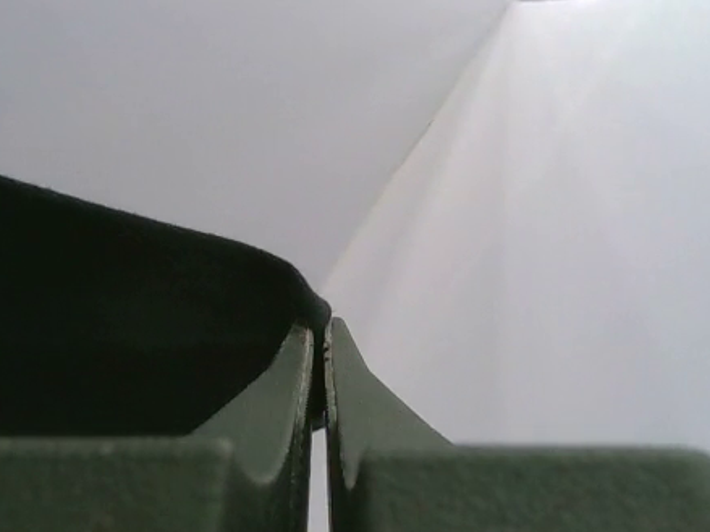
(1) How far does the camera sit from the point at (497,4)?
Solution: Roughly 0.765 m.
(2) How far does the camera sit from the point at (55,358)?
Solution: Roughly 0.161 m.
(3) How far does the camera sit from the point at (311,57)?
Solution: Roughly 0.724 m.
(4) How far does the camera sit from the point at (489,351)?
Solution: Roughly 0.545 m.
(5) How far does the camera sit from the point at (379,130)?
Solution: Roughly 0.774 m.
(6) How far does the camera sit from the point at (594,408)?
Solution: Roughly 0.441 m.
